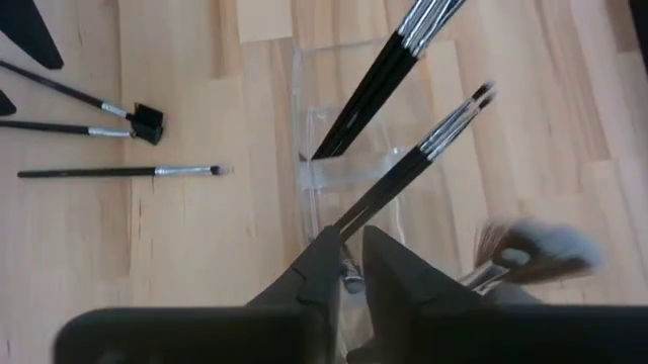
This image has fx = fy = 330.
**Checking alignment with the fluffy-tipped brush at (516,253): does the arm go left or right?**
That's right.

